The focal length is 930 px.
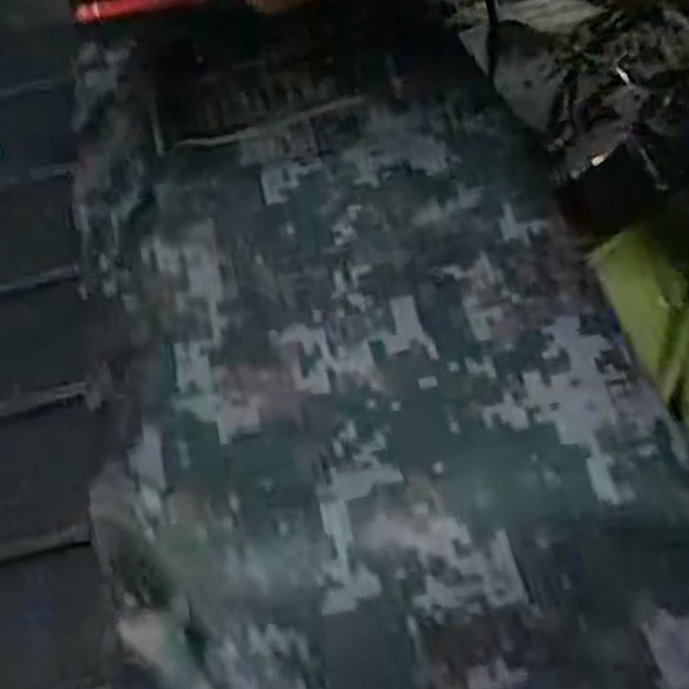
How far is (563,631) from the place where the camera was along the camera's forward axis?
324mm

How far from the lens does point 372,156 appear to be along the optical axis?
0.411 metres

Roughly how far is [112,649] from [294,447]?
9.4cm

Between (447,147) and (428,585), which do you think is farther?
(447,147)

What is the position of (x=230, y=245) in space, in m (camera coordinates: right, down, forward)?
(-0.049, -0.043, 0.393)

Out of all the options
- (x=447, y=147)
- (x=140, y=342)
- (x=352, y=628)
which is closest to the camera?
(x=352, y=628)

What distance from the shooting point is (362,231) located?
1.301 ft

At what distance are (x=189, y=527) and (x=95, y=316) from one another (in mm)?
101

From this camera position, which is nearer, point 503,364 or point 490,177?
point 503,364

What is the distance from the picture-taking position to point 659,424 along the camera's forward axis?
0.359 metres

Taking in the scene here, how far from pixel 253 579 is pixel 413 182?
17.7 centimetres

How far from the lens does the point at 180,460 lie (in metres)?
0.355

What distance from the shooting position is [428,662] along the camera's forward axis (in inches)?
12.79

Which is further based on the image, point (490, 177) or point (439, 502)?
point (490, 177)

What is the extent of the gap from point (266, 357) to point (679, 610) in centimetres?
16.5

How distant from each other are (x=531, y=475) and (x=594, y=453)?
25mm

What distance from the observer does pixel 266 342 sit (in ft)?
1.222

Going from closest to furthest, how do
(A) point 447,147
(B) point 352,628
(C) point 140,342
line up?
(B) point 352,628 → (C) point 140,342 → (A) point 447,147

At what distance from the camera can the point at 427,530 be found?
349 millimetres

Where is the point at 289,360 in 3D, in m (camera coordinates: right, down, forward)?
(-0.022, 0.005, 0.370)

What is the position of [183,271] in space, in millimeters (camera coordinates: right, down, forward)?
(-68, -32, 386)

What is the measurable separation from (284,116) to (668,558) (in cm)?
24.4

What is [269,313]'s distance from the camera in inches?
14.87
